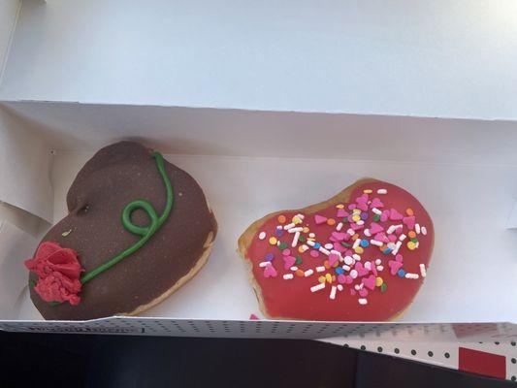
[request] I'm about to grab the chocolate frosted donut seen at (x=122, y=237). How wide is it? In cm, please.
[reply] About 10.3 centimeters across.
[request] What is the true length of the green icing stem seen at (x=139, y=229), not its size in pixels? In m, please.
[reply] I'd put the green icing stem seen at (x=139, y=229) at 0.069 meters.
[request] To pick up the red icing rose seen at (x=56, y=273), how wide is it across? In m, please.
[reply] I'd put it at 0.034 meters.
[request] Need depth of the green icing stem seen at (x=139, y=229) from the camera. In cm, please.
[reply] The depth is 42.4 centimeters.
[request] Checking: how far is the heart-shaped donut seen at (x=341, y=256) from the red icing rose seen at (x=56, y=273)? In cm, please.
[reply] Estimated: 14.3 centimeters.
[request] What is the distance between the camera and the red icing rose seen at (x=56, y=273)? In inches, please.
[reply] The depth is 16.2 inches.
